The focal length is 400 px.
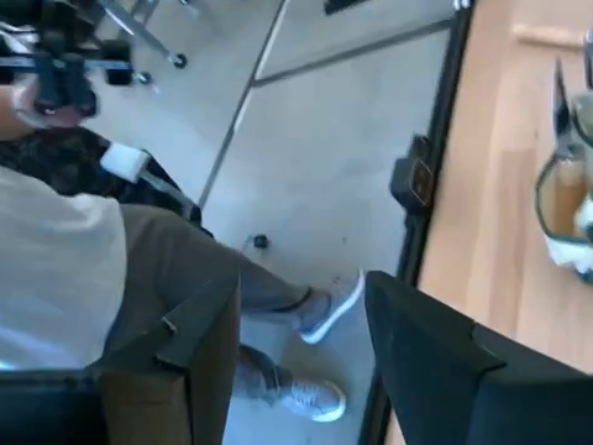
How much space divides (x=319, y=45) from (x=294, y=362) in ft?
5.928

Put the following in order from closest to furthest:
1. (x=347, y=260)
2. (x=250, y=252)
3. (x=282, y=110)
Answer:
(x=347, y=260) < (x=250, y=252) < (x=282, y=110)

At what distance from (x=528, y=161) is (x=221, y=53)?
312.5 cm

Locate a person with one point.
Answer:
(26,249)

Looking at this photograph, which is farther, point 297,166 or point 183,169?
point 183,169

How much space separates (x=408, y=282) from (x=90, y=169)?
1.293 m

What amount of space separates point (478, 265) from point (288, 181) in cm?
158.3

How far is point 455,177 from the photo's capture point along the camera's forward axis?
0.483 metres

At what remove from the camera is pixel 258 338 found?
1.627 m

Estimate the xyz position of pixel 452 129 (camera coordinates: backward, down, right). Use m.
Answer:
(-0.516, -0.117, 0.195)

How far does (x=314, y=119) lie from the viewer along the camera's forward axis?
2078 mm

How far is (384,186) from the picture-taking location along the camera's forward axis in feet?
5.270

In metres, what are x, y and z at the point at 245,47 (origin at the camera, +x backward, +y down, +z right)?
(-2.953, -1.302, -0.385)

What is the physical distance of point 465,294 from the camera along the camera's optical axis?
0.414 meters

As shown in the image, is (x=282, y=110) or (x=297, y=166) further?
(x=282, y=110)

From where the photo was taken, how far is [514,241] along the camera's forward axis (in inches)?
16.17

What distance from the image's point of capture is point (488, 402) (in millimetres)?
59

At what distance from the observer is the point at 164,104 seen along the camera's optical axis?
3.369 m
